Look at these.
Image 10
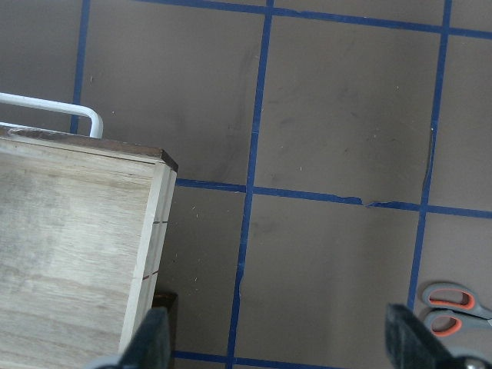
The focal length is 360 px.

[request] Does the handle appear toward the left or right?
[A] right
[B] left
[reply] B
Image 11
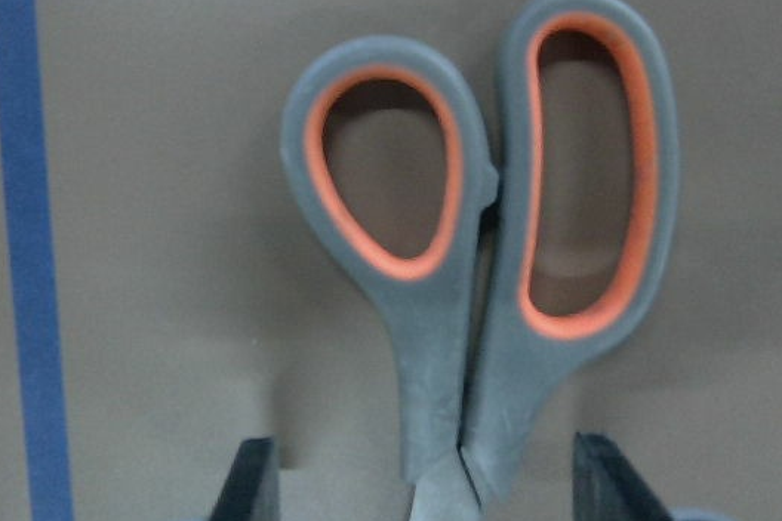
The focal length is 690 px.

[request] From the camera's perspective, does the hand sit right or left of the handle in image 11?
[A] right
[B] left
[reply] B
